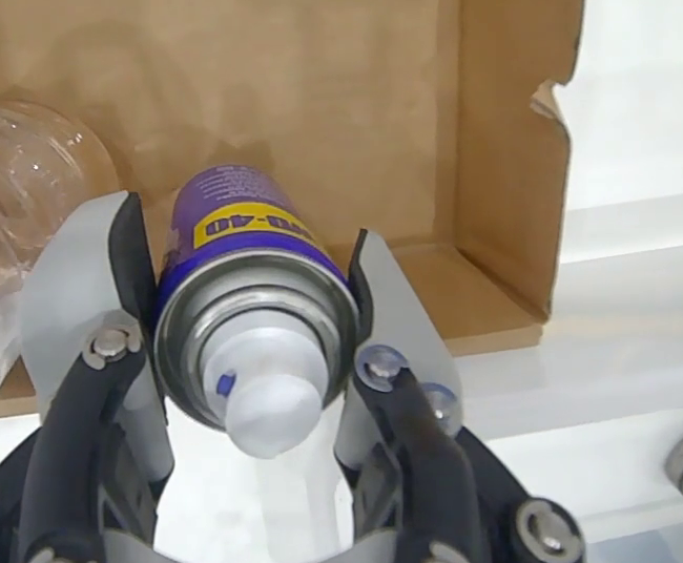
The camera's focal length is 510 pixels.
measured depth of the spray can at (x=239, y=226): 11.5 cm
measured depth of pixel (x=607, y=314): 19.1 cm
measured depth of pixel (x=658, y=90): 22.0 cm
measured depth of pixel (x=359, y=372): 9.8 cm
measured depth of pixel (x=302, y=367): 9.8 cm
measured depth of pixel (x=554, y=443): 29.1 cm
